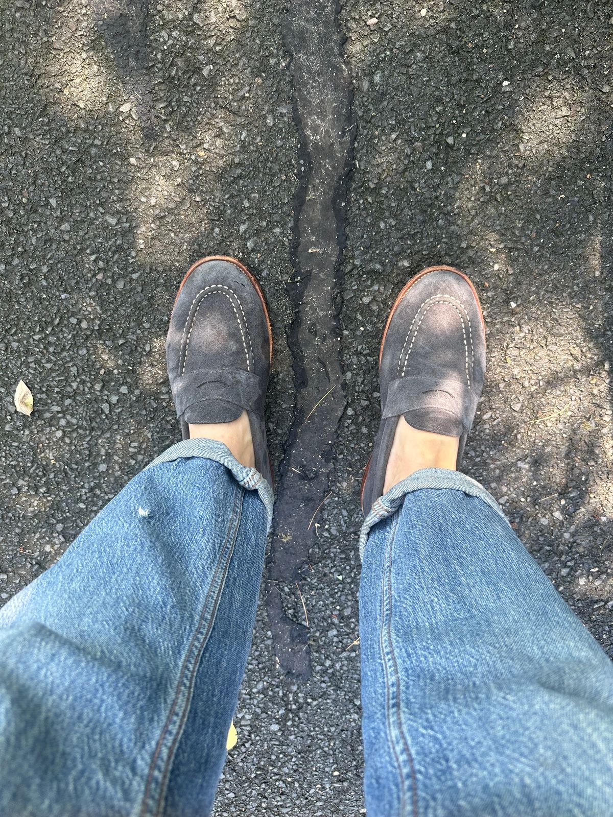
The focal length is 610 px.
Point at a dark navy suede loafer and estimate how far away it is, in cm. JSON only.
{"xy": [427, 364], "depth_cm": 61.3}
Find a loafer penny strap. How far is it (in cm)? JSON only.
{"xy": [431, 397], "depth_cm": 60.1}
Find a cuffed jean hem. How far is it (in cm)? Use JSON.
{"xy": [420, 484], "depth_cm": 51.9}
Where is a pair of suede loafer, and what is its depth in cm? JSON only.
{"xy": [406, 359], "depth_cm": 60.6}
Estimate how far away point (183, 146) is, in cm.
57.6
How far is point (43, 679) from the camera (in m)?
0.361
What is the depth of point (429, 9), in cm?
55.0
